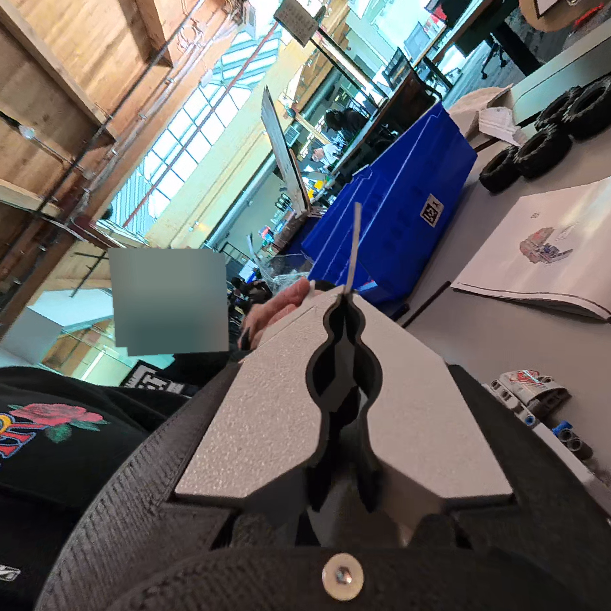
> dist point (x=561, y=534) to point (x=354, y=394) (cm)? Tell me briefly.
Close to 15.4 centimeters.
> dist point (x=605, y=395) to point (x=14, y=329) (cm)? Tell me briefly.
Close to 613.9 centimeters.
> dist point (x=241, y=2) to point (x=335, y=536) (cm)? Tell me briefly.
Close to 624.3 centimeters.
